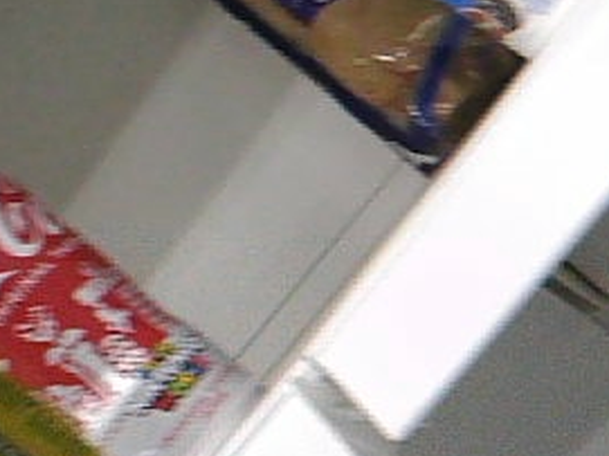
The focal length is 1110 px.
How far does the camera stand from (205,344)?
37.3 centimetres

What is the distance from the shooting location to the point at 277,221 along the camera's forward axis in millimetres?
653

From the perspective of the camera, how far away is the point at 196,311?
2.213 ft

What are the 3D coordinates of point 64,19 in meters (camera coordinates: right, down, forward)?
(-0.133, -0.116, 0.653)

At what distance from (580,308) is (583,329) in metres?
0.01

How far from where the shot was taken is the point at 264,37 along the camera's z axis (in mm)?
570

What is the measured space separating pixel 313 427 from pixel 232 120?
36.9 centimetres

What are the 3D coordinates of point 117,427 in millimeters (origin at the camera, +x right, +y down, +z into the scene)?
(-59, 64, 359)

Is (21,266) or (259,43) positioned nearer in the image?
(21,266)

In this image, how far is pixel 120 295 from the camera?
14.41 inches

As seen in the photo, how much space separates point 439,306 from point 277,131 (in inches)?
15.56

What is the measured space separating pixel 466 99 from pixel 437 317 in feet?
0.87

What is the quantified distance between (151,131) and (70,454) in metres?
0.19

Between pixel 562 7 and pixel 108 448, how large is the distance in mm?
209

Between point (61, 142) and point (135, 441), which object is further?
point (61, 142)

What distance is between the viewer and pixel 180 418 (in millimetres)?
353

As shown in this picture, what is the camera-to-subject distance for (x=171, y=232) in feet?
2.19

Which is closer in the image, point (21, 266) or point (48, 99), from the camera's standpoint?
point (21, 266)

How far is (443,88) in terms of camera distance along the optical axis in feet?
1.67

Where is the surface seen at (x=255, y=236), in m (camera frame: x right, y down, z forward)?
(-0.028, 0.006, 0.658)

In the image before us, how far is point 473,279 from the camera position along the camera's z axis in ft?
0.83
